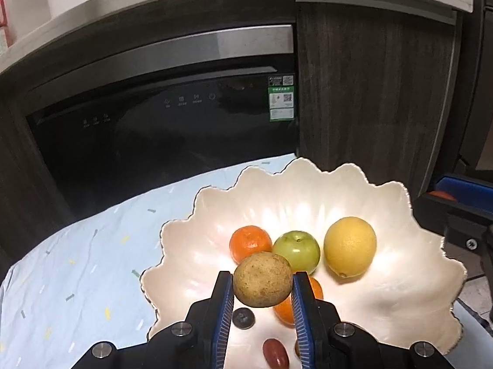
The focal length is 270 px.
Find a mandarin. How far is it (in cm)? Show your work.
Location: (249, 242)
Edges: (229, 249), (268, 235)
Span in the image = sqrt((268 - 229)^2 + (249 - 235)^2) = 41 px
Real span: about 4.3 cm
Distance from the camera = focal length * real span / span in the image = 270 * 4.3 / 41 = 28.3 cm
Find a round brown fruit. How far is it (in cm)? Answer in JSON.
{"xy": [263, 280], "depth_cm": 10.7}
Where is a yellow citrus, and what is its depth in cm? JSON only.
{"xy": [349, 246], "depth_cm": 23.6}
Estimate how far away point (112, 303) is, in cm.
26.0
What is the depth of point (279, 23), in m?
0.346
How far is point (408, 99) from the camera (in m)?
0.428
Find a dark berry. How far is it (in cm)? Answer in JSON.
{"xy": [244, 317], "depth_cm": 23.0}
